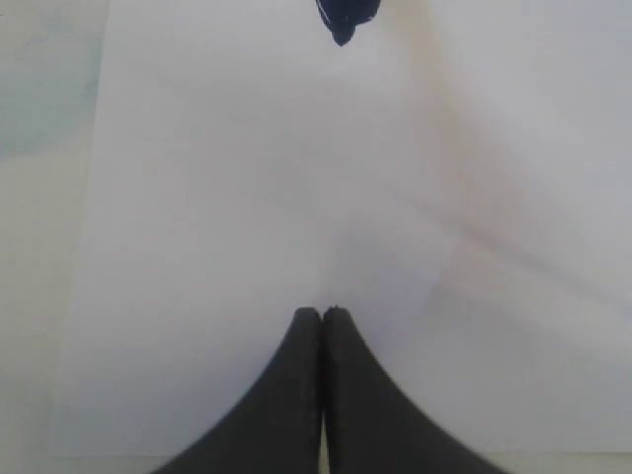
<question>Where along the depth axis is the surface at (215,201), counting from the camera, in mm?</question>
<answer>Roughly 138 mm.</answer>
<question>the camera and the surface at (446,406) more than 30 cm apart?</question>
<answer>No.</answer>
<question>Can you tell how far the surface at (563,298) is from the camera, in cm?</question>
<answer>About 14.0 cm from the camera.</answer>
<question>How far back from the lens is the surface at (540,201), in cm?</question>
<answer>It's 14.7 cm away.</answer>
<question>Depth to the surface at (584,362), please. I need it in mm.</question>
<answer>I'd say 136 mm.</answer>
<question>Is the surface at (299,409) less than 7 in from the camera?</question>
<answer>Yes.</answer>
